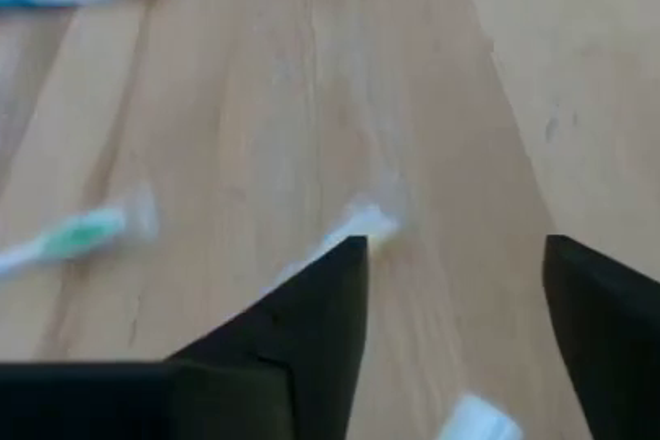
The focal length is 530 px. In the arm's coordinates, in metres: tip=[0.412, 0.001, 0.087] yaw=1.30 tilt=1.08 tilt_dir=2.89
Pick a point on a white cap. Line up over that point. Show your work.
White cap: at (479, 432)
Going straight down, the gripper lands at: (446, 396)
Gap right in the picture: about 0.010 m
Gap up in the picture: about -0.011 m
Picture right, in the arm's axes = (cos(yaw), sin(yaw)) = (cos(1.30), sin(1.30)) = (0.267, 0.964)
Picture up, in the arm's axes = (-sin(yaw), cos(yaw)) = (-0.964, 0.267)
Move = gap right * picture right + gap up * picture up = 0.010 * (0.267, 0.964) + (-0.011) * (-0.964, 0.267) = (0.013, 0.007) m
New position = tip + move = (0.412, 0.001) + (0.013, 0.007) = (0.425, 0.008) m
Length of the move = sqrt(0.013^2 + 0.007^2) = 0.015 m
Already lined up (within 0.02 m)? 0.015 < 0.02, so yes
